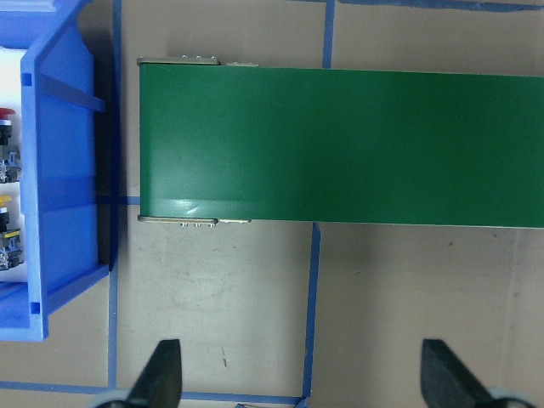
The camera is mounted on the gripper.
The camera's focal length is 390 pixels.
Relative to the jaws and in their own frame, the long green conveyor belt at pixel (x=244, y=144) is 1.7 inches to the left, 3.6 inches up and 9.6 inches forward.
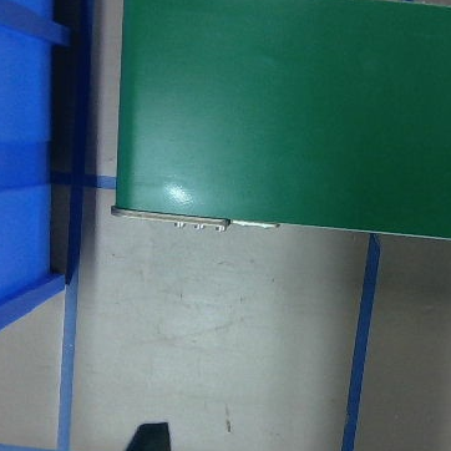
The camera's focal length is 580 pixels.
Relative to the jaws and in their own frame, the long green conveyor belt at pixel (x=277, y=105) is 1.3 inches to the left, 4.4 inches up and 9.2 inches forward.
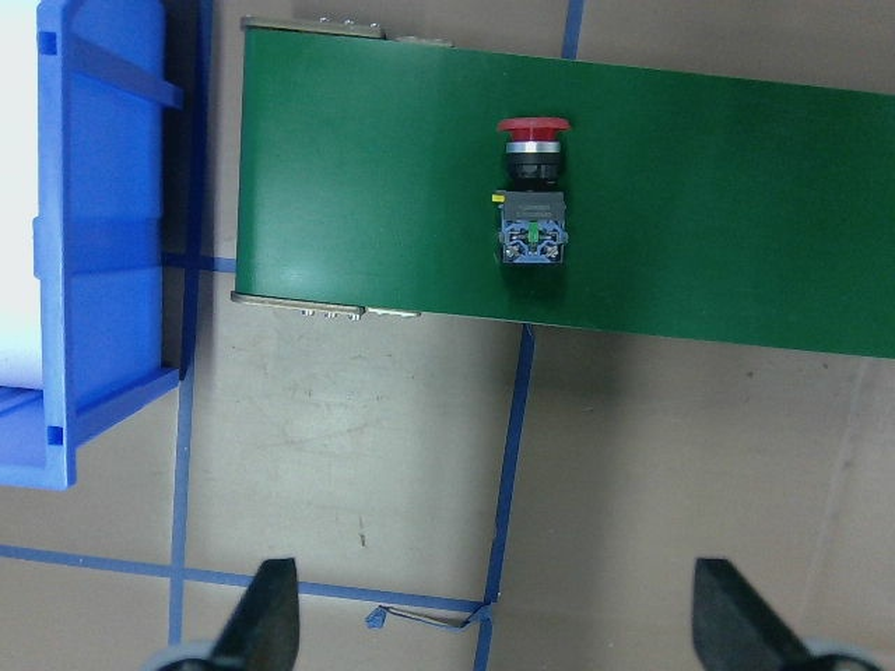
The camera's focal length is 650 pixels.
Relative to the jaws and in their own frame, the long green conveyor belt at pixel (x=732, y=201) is 5.9 inches to the right, 4.4 inches up and 9.1 inches forward.
